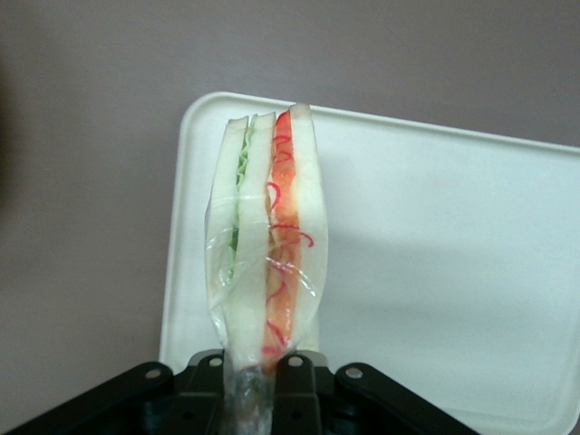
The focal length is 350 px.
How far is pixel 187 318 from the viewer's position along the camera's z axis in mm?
314

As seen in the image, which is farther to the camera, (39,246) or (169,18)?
(39,246)

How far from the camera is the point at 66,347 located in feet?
1.053

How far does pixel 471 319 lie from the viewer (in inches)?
12.27

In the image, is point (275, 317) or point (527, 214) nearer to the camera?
point (275, 317)

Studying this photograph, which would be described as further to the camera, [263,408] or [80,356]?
[80,356]

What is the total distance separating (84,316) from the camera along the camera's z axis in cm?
31.6

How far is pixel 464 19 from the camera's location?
0.897ft

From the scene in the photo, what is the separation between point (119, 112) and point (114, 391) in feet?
0.817

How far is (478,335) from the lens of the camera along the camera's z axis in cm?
31.4

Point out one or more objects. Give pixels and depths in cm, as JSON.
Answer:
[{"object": "sandwich", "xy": [268, 245], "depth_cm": 14.1}, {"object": "tray", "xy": [435, 263], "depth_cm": 30.3}]

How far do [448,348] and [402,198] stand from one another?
14.4 centimetres

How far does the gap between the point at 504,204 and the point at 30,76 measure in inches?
15.91

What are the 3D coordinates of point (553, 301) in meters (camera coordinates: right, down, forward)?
(0.231, 0.070, 0.309)

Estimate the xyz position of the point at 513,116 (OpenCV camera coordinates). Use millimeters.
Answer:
(180, -86, 285)

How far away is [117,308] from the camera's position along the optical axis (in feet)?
1.031

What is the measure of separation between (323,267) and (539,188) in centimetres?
25.2

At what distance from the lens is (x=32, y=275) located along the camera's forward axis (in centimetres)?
31.0
